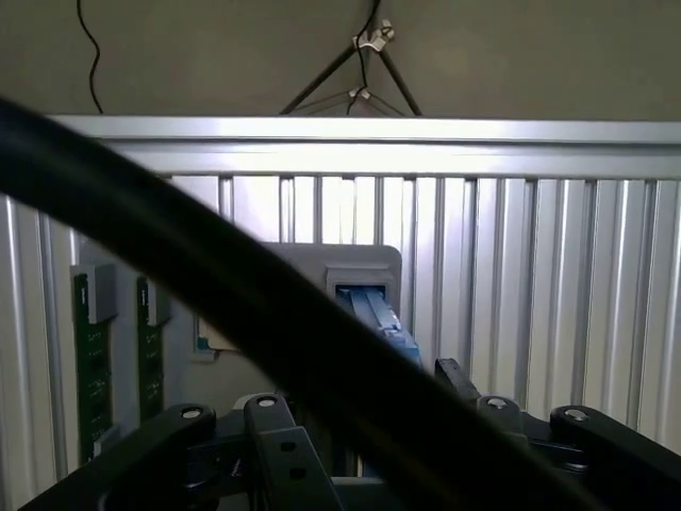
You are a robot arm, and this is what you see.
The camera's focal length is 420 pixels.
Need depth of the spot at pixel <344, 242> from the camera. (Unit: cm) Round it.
28 cm
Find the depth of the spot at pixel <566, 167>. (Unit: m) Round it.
0.28 m
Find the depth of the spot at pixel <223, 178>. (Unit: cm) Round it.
27 cm
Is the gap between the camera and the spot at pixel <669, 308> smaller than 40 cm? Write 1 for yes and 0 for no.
1
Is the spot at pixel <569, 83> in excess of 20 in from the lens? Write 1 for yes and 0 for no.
1
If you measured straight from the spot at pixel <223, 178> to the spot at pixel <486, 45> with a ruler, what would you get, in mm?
1060 mm
